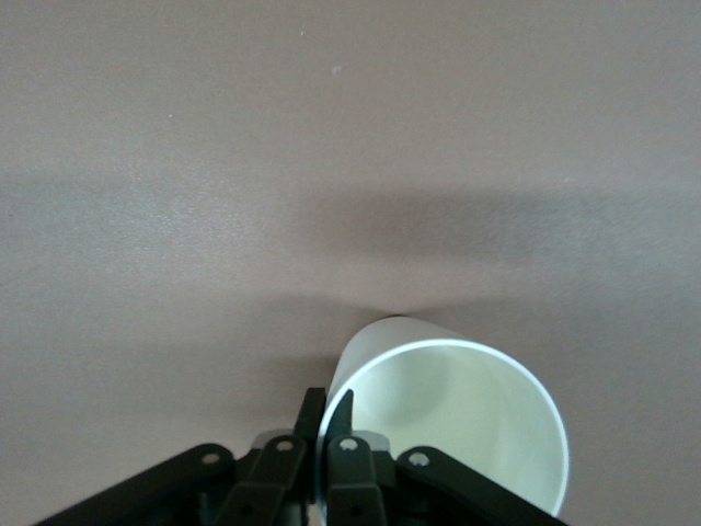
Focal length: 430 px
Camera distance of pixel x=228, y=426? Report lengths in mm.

205 millimeters.

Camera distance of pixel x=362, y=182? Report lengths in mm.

196 millimeters.

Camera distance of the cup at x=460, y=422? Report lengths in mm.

191 millimeters.

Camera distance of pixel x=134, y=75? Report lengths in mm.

188 millimeters.

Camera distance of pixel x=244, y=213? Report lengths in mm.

195 millimeters.

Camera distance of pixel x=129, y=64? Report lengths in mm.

188 millimeters.

